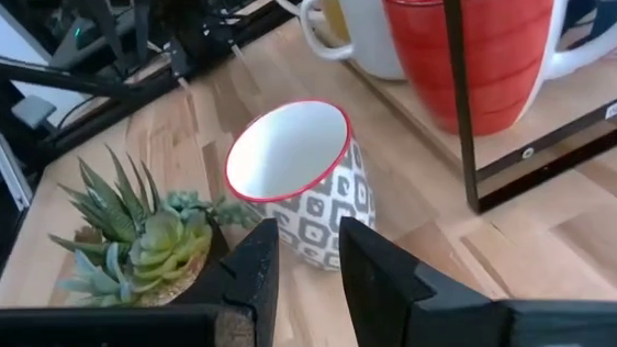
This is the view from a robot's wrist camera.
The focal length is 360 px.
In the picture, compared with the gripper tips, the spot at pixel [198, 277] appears lower.
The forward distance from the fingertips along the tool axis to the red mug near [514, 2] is 7.9 cm.
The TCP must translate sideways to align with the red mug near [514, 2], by 9.5 cm right.
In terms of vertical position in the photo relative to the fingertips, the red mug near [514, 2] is further up.
